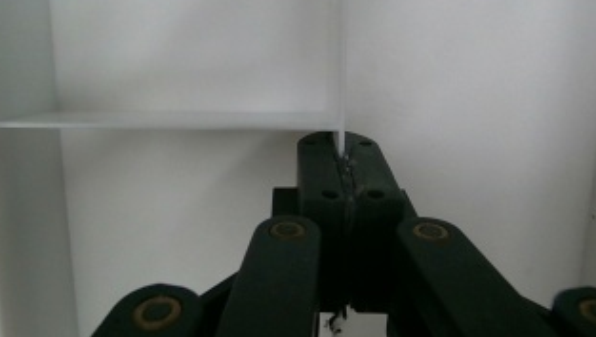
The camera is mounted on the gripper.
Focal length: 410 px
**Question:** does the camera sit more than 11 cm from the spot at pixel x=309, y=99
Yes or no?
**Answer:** Yes.

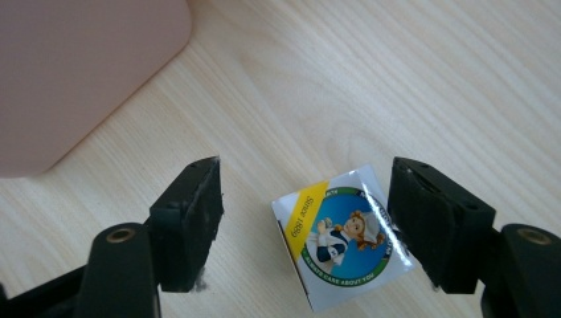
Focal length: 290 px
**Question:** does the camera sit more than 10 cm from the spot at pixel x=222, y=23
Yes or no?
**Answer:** Yes.

